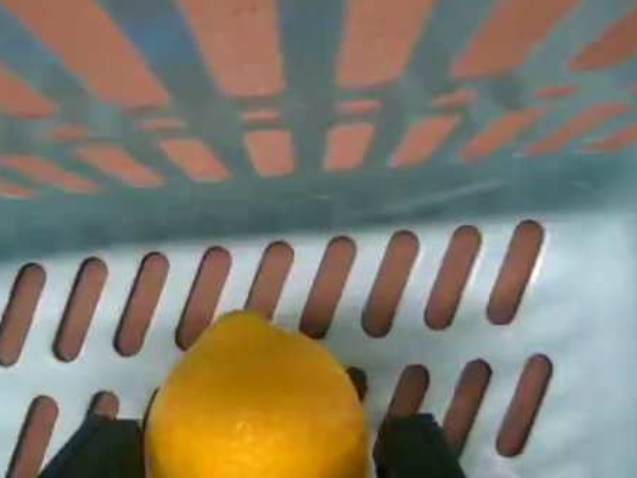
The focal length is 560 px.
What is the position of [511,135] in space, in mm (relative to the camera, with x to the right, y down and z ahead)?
(50, -27, 146)

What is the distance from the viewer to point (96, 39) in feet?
0.236

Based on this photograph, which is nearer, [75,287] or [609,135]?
[609,135]

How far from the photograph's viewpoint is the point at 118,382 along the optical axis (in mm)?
192

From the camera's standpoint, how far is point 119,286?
19.2 cm

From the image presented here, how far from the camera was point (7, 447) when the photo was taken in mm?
190

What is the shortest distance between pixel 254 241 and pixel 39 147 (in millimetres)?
87

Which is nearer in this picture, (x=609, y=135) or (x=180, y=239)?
(x=609, y=135)

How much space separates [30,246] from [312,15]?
15.8cm

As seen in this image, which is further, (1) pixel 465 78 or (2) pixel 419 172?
(2) pixel 419 172

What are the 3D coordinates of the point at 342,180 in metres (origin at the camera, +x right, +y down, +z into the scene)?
(0.008, -0.019, 0.185)

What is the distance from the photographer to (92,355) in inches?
7.54

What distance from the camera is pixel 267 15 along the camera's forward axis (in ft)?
0.233

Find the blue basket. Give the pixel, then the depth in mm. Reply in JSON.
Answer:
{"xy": [580, 336], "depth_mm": 195}

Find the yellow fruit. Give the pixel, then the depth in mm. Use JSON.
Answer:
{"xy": [256, 452], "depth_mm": 115}

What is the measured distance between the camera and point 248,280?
19.3 centimetres

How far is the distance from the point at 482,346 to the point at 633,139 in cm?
8.1

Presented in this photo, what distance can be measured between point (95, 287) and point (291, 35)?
0.144 m

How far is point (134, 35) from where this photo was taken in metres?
0.072
